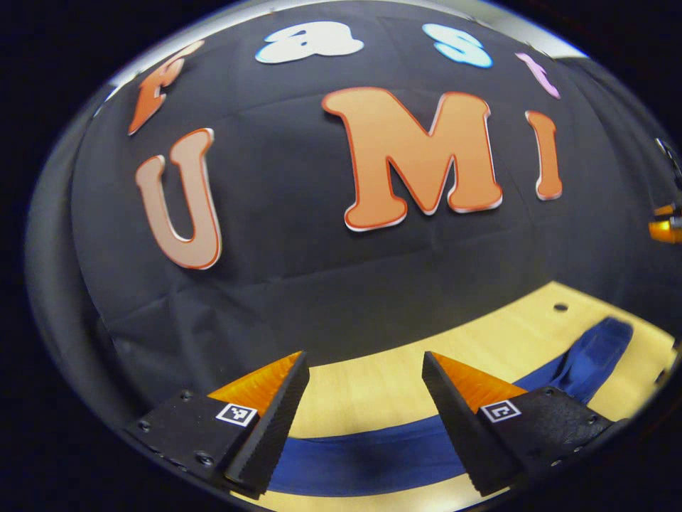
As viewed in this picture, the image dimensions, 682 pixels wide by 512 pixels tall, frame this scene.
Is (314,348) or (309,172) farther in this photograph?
(314,348)

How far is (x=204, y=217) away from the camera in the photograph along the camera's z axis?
0.372 meters

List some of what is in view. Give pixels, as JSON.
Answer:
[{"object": "jeans", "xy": [378, 459]}]

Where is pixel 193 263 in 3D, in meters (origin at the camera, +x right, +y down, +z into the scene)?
(-0.328, 0.017, 0.428)

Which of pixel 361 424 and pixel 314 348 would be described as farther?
pixel 314 348

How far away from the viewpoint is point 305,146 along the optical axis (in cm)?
35.6

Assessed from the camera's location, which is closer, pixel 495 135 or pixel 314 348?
pixel 495 135

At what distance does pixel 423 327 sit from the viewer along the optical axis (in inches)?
21.29

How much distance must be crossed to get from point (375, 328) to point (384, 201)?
338 millimetres

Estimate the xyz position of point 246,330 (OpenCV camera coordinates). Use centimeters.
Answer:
(-24.0, 20.6, 50.5)

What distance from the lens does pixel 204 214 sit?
1.207 ft

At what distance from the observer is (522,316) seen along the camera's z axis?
1.689 feet

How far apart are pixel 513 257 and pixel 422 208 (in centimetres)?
34.0

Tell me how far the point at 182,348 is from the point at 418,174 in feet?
2.584

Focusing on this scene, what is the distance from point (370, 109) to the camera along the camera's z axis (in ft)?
1.053

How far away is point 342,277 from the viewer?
45.9cm

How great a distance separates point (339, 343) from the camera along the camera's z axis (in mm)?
536

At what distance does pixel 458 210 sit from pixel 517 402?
17.18 inches
